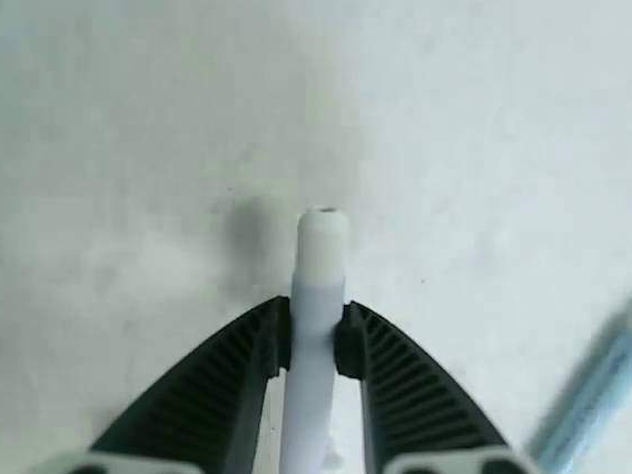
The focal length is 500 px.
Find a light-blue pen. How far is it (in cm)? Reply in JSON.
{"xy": [602, 388], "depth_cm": 16.1}
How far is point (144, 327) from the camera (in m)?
0.147
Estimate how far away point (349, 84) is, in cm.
13.3
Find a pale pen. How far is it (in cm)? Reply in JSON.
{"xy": [310, 393], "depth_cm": 13.2}
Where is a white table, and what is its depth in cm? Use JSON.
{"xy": [124, 138], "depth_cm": 13.5}
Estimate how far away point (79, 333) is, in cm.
14.7
